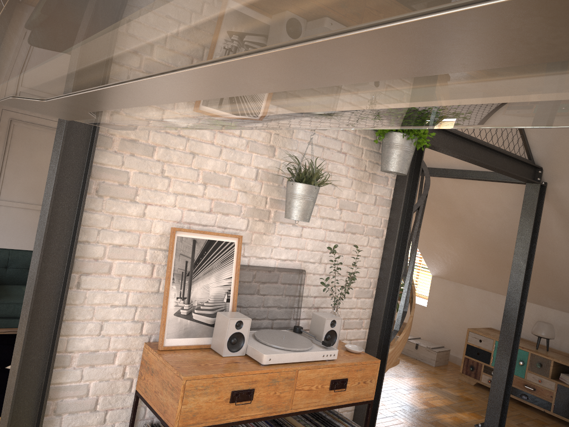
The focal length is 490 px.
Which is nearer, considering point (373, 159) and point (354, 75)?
point (354, 75)

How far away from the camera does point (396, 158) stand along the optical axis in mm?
3086

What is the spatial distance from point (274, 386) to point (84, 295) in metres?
0.99

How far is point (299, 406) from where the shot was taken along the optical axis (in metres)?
2.48

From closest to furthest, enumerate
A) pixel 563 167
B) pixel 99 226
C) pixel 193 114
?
pixel 193 114, pixel 99 226, pixel 563 167

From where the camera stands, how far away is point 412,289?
178 inches

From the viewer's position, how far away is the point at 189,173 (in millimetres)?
2487

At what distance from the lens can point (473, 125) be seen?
0.30 m

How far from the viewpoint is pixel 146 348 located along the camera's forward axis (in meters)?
2.37

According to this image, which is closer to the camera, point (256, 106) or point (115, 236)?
point (256, 106)

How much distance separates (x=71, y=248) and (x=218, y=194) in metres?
0.78

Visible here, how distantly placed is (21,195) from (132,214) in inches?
187

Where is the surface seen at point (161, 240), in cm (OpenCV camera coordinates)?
(-61, 24, 243)

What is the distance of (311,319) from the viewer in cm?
288

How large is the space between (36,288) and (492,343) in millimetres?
5325

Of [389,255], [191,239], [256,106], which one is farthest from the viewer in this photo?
[389,255]

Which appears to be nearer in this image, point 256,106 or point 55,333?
point 256,106

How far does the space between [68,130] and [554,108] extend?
2.13m

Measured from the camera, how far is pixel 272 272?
113 inches

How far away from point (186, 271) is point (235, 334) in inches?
15.8

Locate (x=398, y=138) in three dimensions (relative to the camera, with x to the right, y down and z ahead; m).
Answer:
(0.71, -0.34, 3.08)

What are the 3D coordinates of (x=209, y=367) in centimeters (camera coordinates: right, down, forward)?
(-34, 79, 223)

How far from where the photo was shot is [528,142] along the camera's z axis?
446 centimetres
